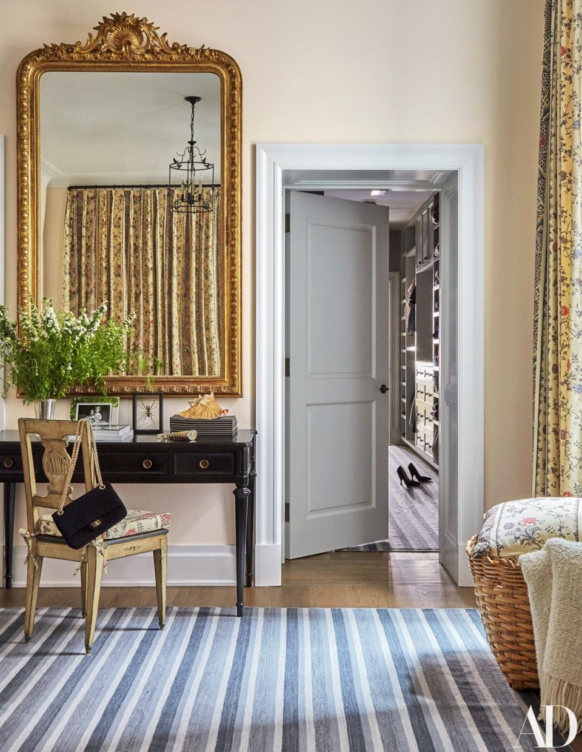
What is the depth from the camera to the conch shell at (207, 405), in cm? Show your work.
Opposite edges: (179, 415), (228, 411)
Physical span across the line of sight ≈ 22.7 cm
Apparent span = sqrt((228 - 179)^2 + (415 - 411)^2) = 49 px
Focal length ≈ 690 px
Distance from the camera = focal length * physical span / apparent span = 690 * 22.7 / 49 = 319.7 cm
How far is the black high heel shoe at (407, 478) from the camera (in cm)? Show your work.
Opposite edges: (397, 467), (419, 486)
Physical span across the line of sight ≈ 26.6 cm
Apparent span = sqrt((419 - 397)^2 + (486 - 467)^2) = 29 px
Distance from the camera = focal length * physical span / apparent span = 690 * 26.6 / 29 = 632.9 cm
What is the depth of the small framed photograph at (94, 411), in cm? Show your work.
Opposite edges: (70, 412), (118, 411)
Physical span across the line of sight ≈ 23.2 cm
Apparent span = sqrt((118 - 70)^2 + (412 - 411)^2) = 48 px
Distance from the camera = focal length * physical span / apparent span = 690 * 23.2 / 48 = 333.5 cm
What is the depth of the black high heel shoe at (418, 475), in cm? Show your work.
Opposite edges: (408, 464), (431, 482)
Physical span across the line of sight ≈ 27.4 cm
Apparent span = sqrt((431 - 408)^2 + (482 - 464)^2) = 29 px
Distance from the camera = focal length * physical span / apparent span = 690 * 27.4 / 29 = 651.9 cm
